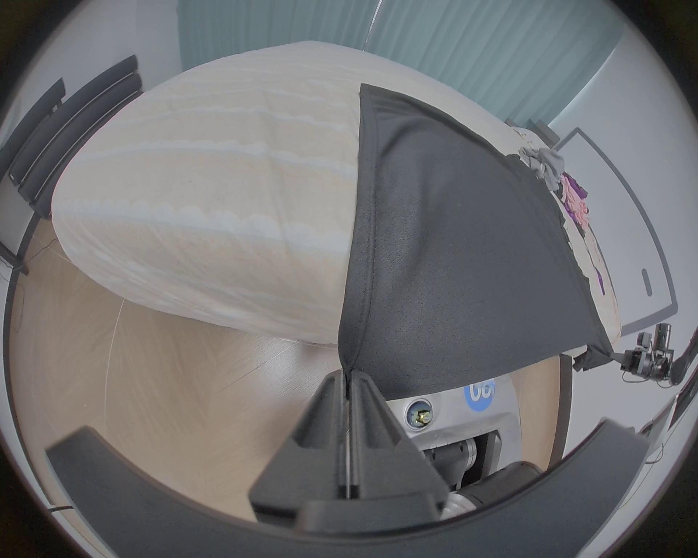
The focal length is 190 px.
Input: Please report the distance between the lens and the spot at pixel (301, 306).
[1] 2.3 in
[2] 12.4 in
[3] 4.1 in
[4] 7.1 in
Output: 4
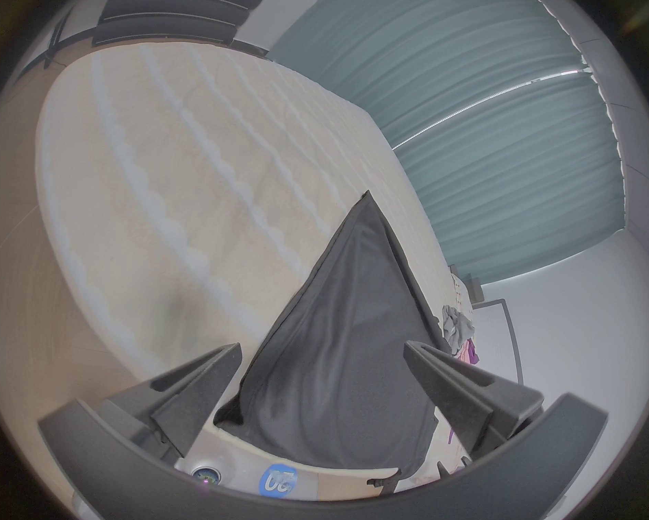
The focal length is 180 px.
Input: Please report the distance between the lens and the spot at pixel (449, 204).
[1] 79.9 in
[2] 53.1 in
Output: 2
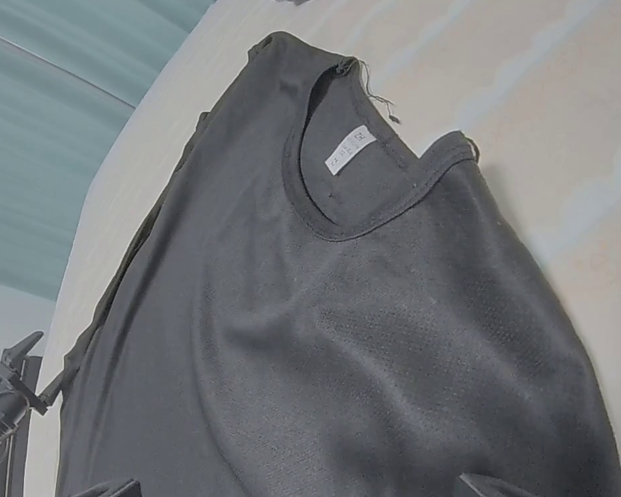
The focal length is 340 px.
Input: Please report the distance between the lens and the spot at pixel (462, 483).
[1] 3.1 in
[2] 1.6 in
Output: 1
